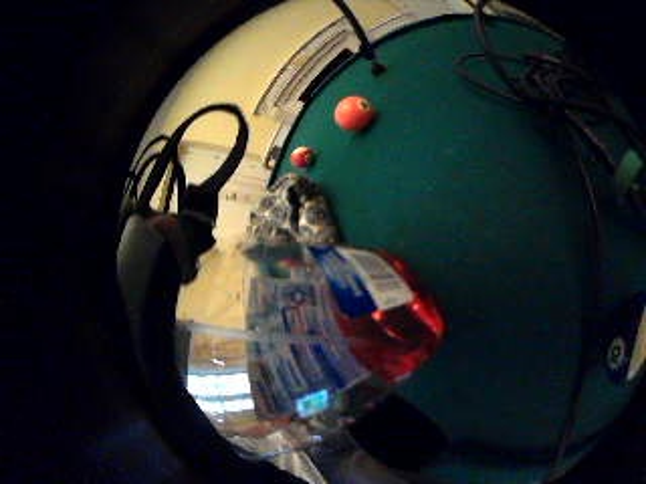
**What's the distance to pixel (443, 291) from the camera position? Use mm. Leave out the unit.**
112

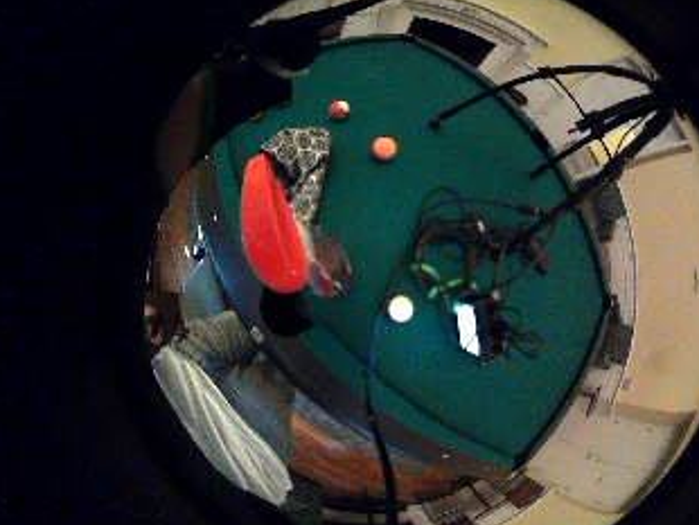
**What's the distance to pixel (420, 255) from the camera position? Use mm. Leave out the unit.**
325

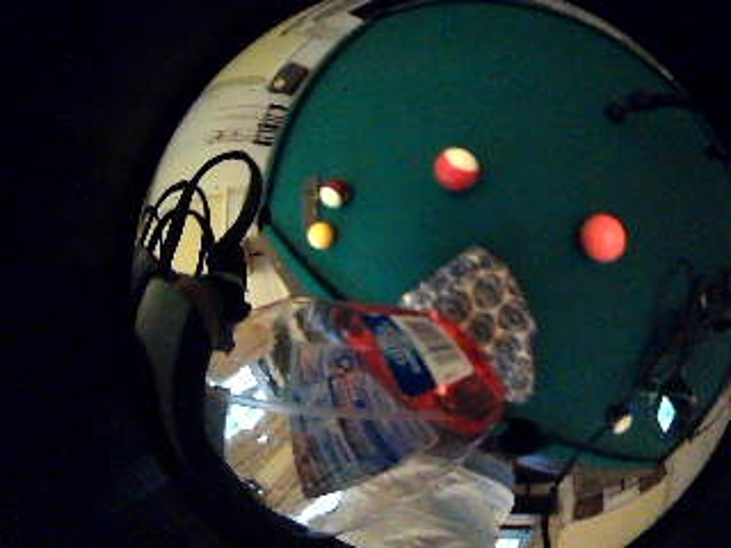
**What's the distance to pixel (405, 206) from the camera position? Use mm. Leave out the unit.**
296

